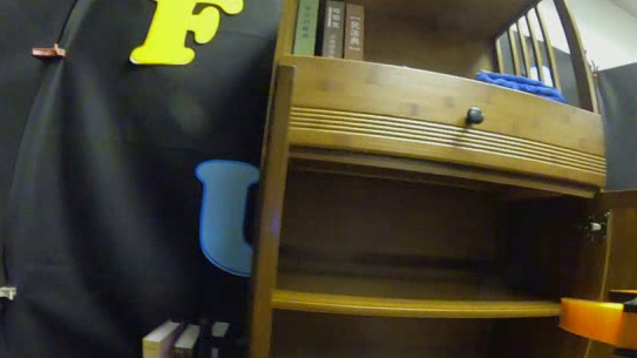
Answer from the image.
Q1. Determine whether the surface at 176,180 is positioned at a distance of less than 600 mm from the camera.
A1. No

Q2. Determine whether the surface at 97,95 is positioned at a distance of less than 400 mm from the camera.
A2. No

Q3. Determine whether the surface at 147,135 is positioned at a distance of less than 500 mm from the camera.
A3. No

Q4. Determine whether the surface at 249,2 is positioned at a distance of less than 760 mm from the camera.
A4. No

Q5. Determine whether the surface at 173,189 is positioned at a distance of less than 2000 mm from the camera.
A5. Yes

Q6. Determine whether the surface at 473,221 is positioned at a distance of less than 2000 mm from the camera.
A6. Yes

